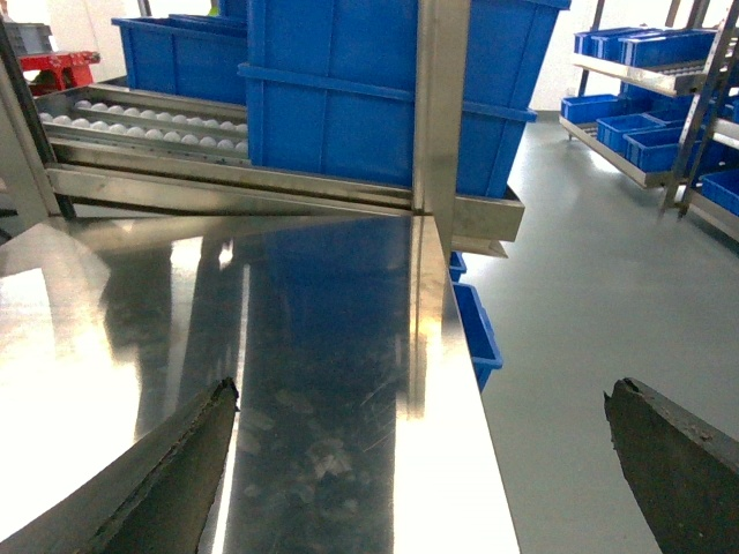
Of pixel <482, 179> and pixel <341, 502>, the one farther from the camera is pixel <482, 179>.
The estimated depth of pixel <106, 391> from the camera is 39 centimetres.
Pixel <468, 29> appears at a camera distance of 61 centimetres.
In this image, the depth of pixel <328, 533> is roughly 29 centimetres.
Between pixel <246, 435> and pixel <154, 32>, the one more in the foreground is pixel <246, 435>.
